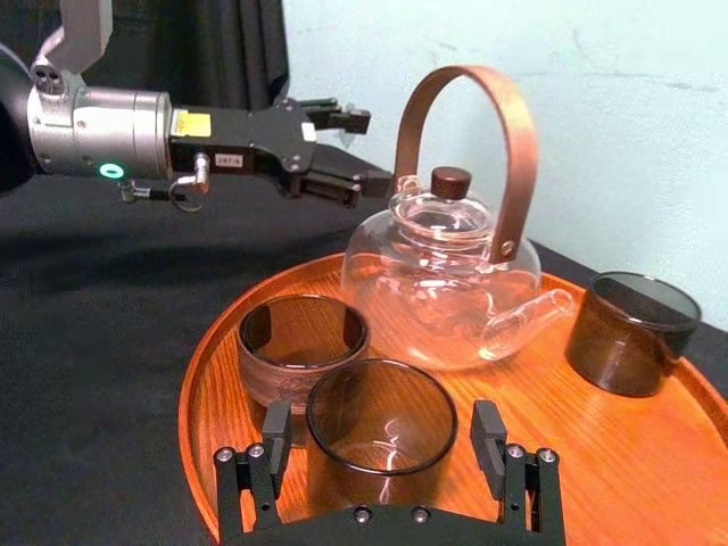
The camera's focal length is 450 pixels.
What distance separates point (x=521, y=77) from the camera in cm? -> 49 cm.
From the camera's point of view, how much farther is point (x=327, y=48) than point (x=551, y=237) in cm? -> 29 cm.
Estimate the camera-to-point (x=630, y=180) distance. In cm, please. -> 42 cm.
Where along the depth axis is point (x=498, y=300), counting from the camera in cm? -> 28 cm.
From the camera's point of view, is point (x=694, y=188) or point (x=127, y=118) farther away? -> Point (x=694, y=188).
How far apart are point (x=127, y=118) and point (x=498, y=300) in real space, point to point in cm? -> 26 cm.
